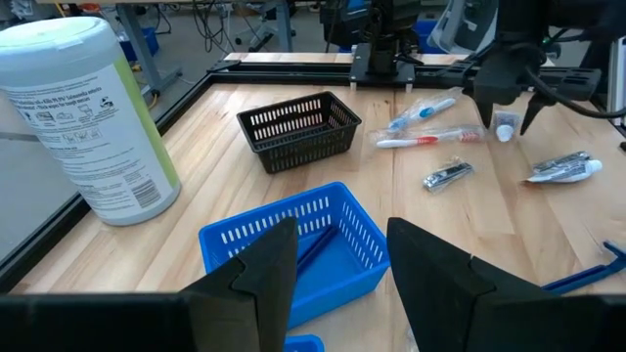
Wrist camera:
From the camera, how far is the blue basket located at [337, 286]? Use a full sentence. Along the camera's viewing axis, the blue basket located at [337, 286] is 25.2 cm out.
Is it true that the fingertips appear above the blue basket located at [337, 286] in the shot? Yes.
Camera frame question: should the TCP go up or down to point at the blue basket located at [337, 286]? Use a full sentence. Seen from the hand camera, aiming at the blue basket located at [337, 286] calls for a shift down.
